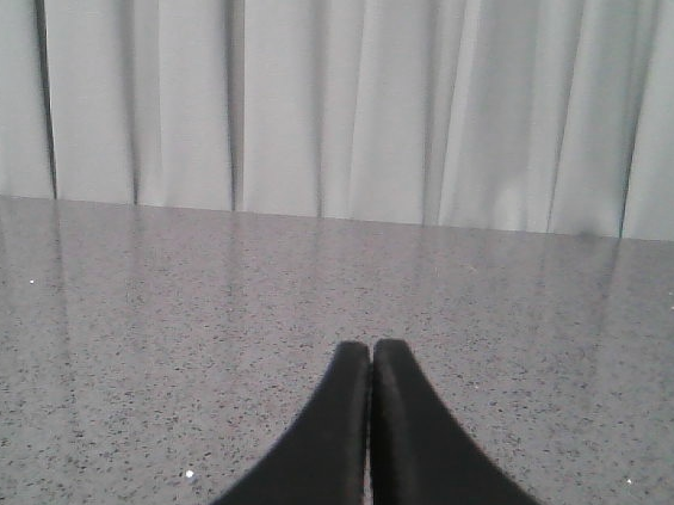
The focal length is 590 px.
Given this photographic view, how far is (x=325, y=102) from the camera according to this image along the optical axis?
2.486 feet

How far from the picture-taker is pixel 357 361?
10.5cm

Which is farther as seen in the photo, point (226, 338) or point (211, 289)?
point (211, 289)

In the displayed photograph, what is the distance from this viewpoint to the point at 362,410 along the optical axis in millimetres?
91

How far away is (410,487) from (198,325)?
1.331 ft

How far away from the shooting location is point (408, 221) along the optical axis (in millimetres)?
777

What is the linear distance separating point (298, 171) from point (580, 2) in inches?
15.51

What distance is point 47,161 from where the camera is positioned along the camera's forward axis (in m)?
0.795

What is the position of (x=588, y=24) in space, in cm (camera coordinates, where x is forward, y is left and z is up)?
(67.3, -29.1, 26.4)

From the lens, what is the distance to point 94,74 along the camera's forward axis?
75.4 cm

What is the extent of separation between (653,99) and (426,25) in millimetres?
288

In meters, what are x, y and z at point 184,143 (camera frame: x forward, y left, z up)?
(0.768, 0.200, 0.142)

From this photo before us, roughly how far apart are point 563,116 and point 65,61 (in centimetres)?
63.3

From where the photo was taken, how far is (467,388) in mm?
391

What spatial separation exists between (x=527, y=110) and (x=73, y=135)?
0.592 m

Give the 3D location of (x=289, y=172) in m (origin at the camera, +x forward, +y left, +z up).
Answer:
(0.771, 0.063, 0.105)

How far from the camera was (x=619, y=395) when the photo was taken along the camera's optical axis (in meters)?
0.392

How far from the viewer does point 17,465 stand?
0.301m

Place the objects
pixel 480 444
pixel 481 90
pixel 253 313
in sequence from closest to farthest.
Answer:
pixel 480 444, pixel 253 313, pixel 481 90

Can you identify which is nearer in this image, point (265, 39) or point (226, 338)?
point (226, 338)

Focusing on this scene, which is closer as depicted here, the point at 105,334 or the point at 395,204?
the point at 105,334

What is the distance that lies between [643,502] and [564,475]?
0.037 m

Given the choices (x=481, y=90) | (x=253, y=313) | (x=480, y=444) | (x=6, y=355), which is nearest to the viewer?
(x=480, y=444)
